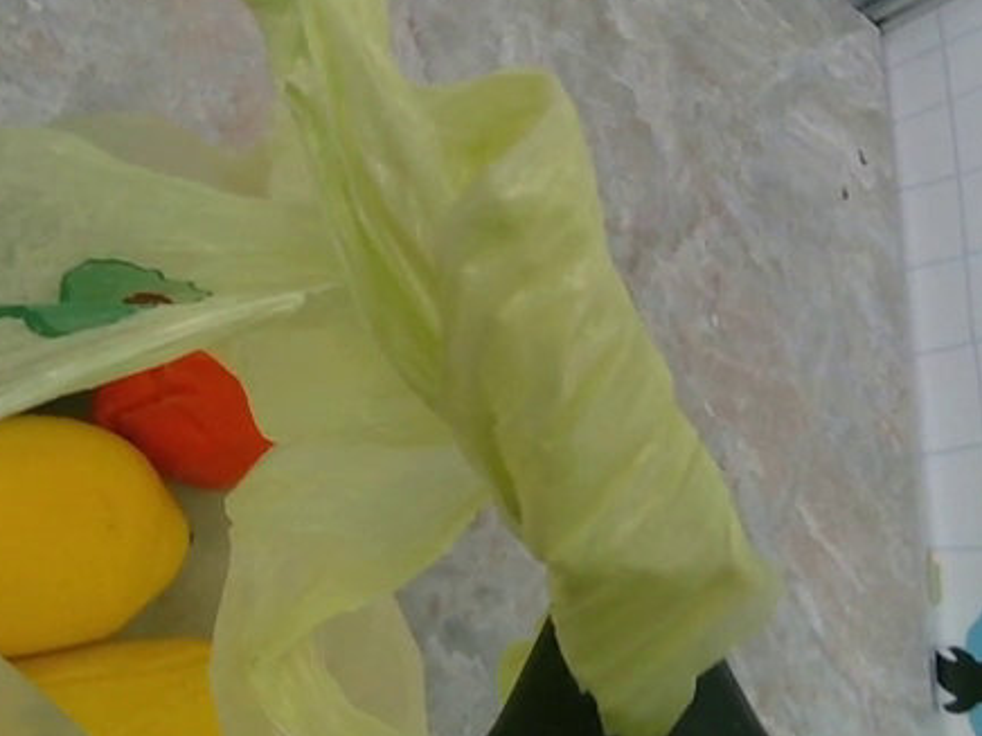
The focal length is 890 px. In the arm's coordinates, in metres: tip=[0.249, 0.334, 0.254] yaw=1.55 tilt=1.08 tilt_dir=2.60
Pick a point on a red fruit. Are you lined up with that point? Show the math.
Red fruit: pixel (183, 413)
Going straight down, the gripper lands at: (115, 627)
Offset right in the picture ~ 0.005 m
Offset up in the picture ~ 0.057 m
Picture right, in the arm's axes = (cos(yaw), sin(yaw)) = (cos(1.55), sin(1.55)) = (0.021, 1.000)
Picture up, in the arm's axes = (-sin(yaw), cos(yaw)) = (-1.000, 0.021)
Move = offset right * picture right + offset up * picture up = 0.005 * (0.021, 1.000) + 0.057 * (-1.000, 0.021) = (-0.057, 0.006) m
Target = tip + move = (0.249, 0.334) + (-0.057, 0.006) = (0.192, 0.340) m
Distance to move = sqrt((-0.057)**2 + 0.006**2) = 0.057 m
Lined up (within 0.02 m)? 0.057 >= 0.02, so no
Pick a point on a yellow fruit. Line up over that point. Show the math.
Yellow fruit: pixel (39, 525)
Going straight down, the gripper lands at: (115, 627)
Offset right in the picture ~ -0.025 m
Offset up in the picture ~ 0.022 m
Picture right, in the arm's axes = (cos(yaw), sin(yaw)) = (cos(1.55), sin(1.55)) = (0.021, 1.000)
Picture up, in the arm's axes = (-sin(yaw), cos(yaw)) = (-1.000, 0.021)
Move = offset right * picture right + offset up * picture up = -0.025 * (0.021, 1.000) + 0.022 * (-1.000, 0.021) = (-0.023, -0.025) m
Target = tip + move = (0.249, 0.334) + (-0.023, -0.025) = (0.226, 0.309) m
Distance to move = sqrt((-0.023)**2 + (-0.025)**2) = 0.034 m
Lined up to begin with (within 0.02 m)? 0.034 >= 0.02, so no
